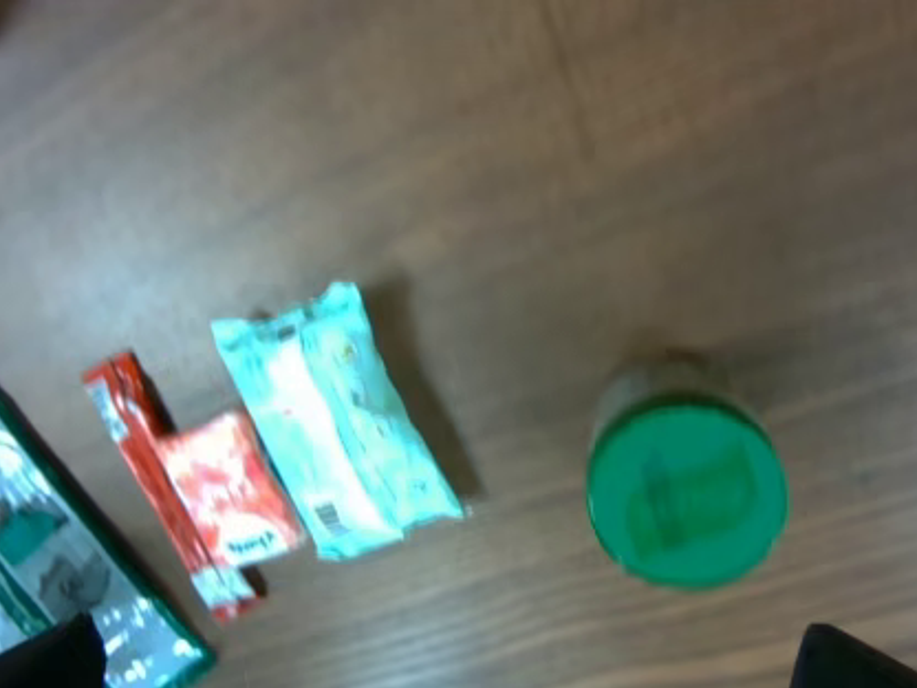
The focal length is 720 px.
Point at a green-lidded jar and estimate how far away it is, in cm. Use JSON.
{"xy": [686, 477], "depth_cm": 23.7}
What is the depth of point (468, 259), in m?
0.318
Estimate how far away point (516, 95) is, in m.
0.296
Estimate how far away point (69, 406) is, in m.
0.392
